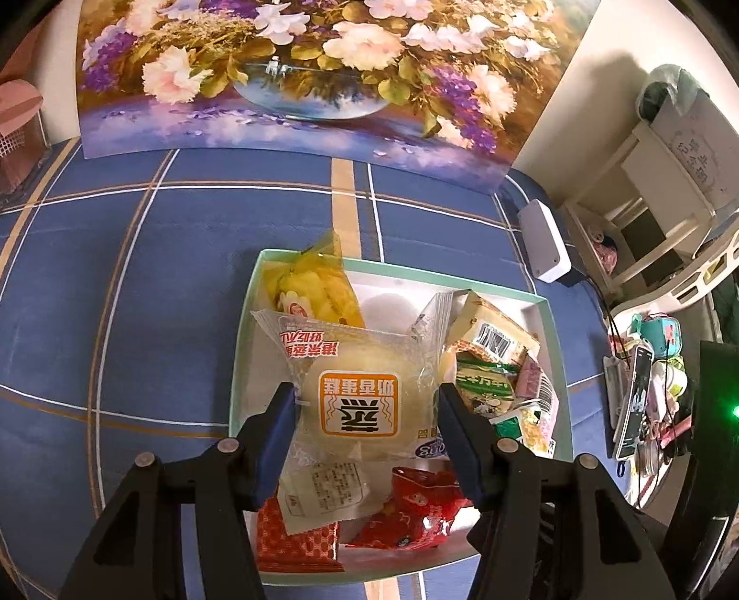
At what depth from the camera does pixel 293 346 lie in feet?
0.417

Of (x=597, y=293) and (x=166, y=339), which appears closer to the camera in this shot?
(x=166, y=339)

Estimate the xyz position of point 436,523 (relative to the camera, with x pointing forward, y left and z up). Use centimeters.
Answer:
(13.2, -4.0, -13.0)

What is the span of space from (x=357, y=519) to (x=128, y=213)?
1.107 ft

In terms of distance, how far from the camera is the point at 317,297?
18.3 centimetres

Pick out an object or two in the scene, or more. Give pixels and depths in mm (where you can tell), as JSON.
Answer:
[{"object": "table", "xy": [175, 282], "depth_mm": 201}, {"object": "flower painting", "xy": [318, 67], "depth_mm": 229}, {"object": "clear-wrapped steamed cake", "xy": [359, 406]}]

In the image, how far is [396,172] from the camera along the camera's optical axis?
13.59 inches

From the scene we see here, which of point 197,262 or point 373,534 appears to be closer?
point 373,534

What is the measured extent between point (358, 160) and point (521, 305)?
10.05 inches

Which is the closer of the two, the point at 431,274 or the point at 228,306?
the point at 228,306

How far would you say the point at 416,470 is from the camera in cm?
14.9

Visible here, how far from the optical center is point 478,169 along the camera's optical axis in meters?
0.356

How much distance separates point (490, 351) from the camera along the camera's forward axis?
0.740 ft

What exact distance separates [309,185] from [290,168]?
0.117 feet

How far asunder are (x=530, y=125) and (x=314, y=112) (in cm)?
27.6

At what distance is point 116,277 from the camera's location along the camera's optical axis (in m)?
0.183

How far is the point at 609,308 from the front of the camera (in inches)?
16.44

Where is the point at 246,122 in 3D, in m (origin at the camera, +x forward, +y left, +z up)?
(0.264, 0.135, 0.200)
